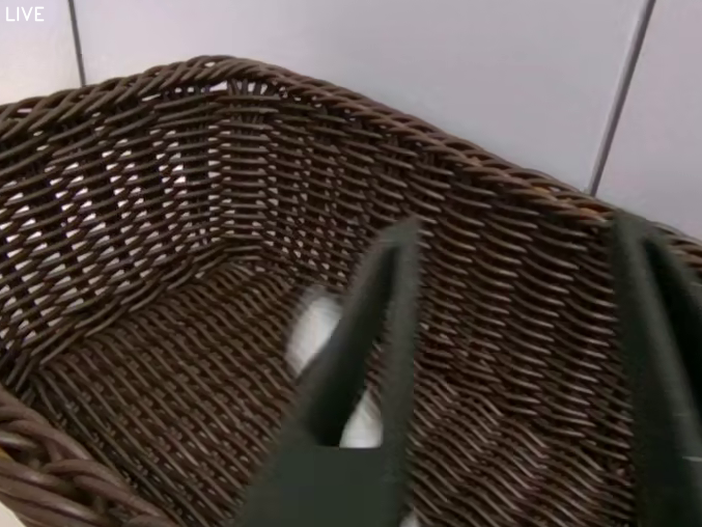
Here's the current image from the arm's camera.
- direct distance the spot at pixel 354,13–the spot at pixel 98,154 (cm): 13
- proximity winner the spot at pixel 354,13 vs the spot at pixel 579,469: spot at pixel 579,469
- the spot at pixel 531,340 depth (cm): 28
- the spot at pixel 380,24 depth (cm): 31
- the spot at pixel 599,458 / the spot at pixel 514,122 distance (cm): 14
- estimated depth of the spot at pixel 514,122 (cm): 27
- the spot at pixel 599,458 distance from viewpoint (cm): 27
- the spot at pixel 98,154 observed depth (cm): 31
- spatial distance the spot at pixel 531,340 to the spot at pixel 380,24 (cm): 16
